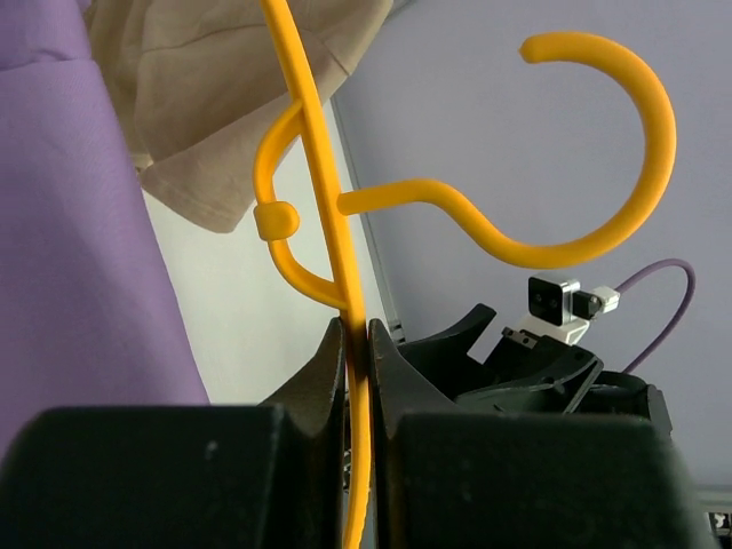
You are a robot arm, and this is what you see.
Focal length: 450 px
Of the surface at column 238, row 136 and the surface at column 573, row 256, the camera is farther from the surface at column 238, row 136.
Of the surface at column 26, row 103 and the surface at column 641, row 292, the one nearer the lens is the surface at column 26, row 103.
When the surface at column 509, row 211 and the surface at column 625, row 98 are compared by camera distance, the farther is the surface at column 509, row 211.
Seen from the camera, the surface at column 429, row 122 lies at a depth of 915 mm.
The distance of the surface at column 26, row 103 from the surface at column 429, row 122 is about 846 mm.
